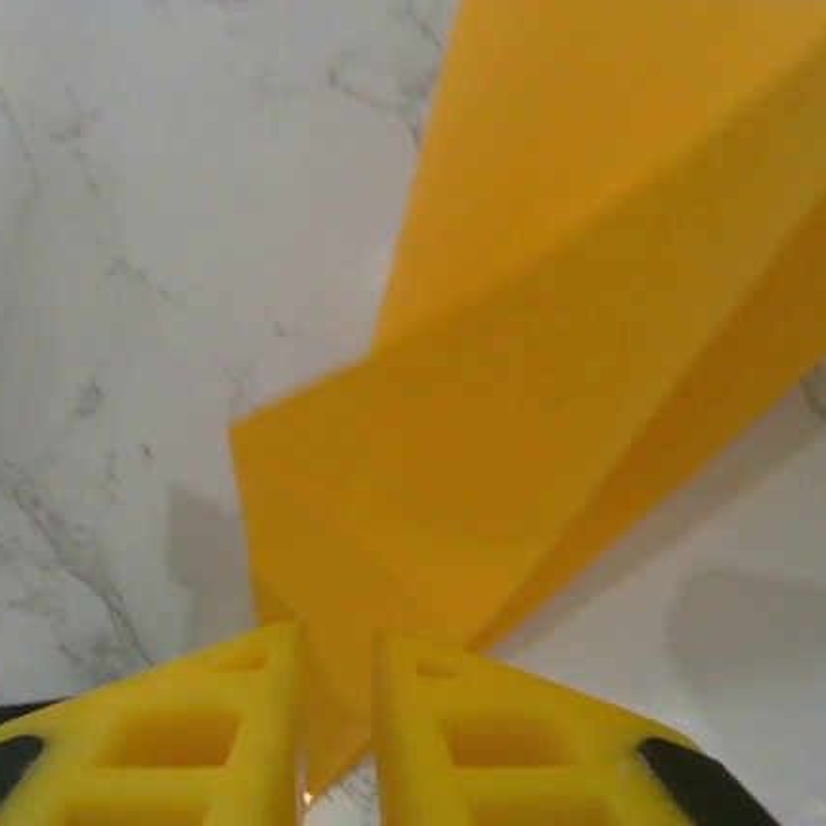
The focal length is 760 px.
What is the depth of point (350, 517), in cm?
14.5
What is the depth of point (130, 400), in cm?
19.2
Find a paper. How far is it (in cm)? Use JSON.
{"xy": [673, 190], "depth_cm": 10.5}
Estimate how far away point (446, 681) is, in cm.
7.4
